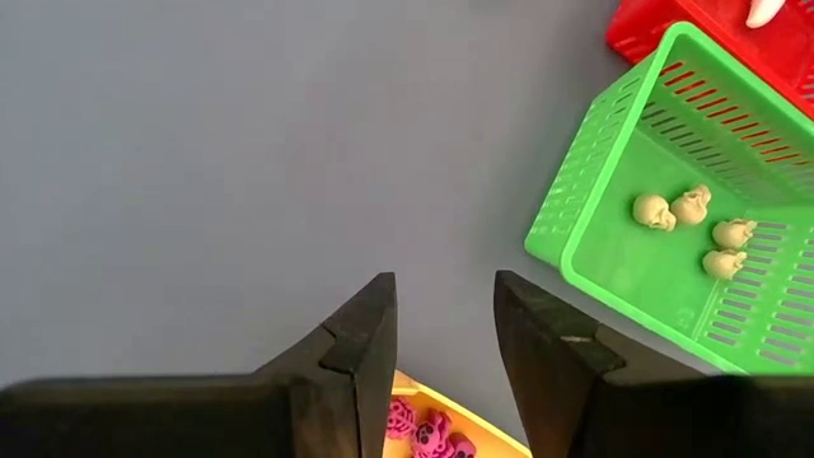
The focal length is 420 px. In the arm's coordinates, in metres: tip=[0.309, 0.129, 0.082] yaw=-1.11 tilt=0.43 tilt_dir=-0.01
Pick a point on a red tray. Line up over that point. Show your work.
Red tray: at (772, 48)
Spot straight below the gripper: (388, 274)
Gap right in the picture ~ 0.225 m
Gap up in the picture ~ 0.129 m
Picture right, in the arm's axes = (cos(yaw), sin(yaw)) = (cos(-1.11), sin(-1.11)) = (0.445, -0.896)
Picture up, in the arm's axes = (-sin(yaw), cos(yaw)) = (0.896, 0.445)
Move = gap right * picture right + gap up * picture up = 0.225 * (0.445, -0.896) + 0.129 * (0.896, 0.445) = (0.216, -0.144) m
New position = tip + move = (0.309, 0.129) + (0.216, -0.144) = (0.525, -0.015) m
Length of the move = sqrt(0.216**2 + (-0.144)**2) = 0.260 m
Lined up already (within 0.02 m)? 0.260 >= 0.02, so no
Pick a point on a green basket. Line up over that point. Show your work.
Green basket: at (688, 126)
Spot straight below the gripper: (388, 274)
Gap right in the picture ~ 0.146 m
Gap up in the picture ~ 0.073 m
Picture right, in the arm's axes = (cos(yaw), sin(yaw)) = (cos(-1.11), sin(-1.11)) = (0.445, -0.896)
Picture up, in the arm's axes = (-sin(yaw), cos(yaw)) = (0.896, 0.445)
Move = gap right * picture right + gap up * picture up = 0.146 * (0.445, -0.896) + 0.073 * (0.896, 0.445) = (0.130, -0.098) m
New position = tip + move = (0.309, 0.129) + (0.130, -0.098) = (0.439, 0.031) m
Length of the move = sqrt(0.130**2 + (-0.098)**2) = 0.163 m
Lined up already (within 0.02 m)? 0.163 >= 0.02, so no
